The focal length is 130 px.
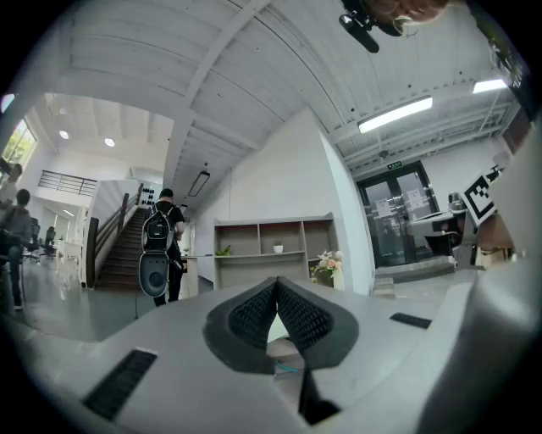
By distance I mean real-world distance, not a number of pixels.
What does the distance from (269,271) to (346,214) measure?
83.7cm

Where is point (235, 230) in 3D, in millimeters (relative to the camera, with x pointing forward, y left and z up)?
(961, 290, -121)

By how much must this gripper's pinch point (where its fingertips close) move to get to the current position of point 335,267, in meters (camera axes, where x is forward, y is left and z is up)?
(0.585, -0.369, -0.261)

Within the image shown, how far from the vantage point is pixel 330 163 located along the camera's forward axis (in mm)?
1160

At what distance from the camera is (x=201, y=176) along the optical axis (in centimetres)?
224.3

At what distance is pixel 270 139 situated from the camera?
6.068 feet

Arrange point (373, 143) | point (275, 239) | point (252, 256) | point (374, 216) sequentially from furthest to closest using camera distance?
point (374, 216), point (373, 143), point (275, 239), point (252, 256)

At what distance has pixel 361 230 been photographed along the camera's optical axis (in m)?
1.577

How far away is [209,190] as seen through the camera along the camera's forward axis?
11.156 feet

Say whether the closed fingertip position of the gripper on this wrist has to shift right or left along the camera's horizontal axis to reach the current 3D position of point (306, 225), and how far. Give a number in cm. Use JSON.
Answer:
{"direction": "right", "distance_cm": 25.6}

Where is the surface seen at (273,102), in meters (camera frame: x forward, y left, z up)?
(1.364, 0.003, 1.501)

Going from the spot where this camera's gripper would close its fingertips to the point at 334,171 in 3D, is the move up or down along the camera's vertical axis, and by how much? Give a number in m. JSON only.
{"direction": "up", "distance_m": 0.499}

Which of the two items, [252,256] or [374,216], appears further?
[374,216]

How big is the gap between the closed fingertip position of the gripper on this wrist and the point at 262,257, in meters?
0.850

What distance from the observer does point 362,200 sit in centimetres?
302.6

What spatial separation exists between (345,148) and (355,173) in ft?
3.018

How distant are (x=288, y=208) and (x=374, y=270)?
296.4 cm

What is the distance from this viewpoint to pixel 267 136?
1922mm

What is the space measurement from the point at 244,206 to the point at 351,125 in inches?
86.17

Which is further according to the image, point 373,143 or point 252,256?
point 373,143

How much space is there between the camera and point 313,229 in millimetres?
1004

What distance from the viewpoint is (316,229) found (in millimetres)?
1006

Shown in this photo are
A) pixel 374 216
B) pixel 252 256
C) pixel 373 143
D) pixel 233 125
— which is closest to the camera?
pixel 252 256

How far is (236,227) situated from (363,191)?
11.518 feet

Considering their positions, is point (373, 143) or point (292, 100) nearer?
point (292, 100)

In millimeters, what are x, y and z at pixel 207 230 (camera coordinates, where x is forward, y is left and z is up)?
(3213, 1790, -401)

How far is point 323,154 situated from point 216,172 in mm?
2427
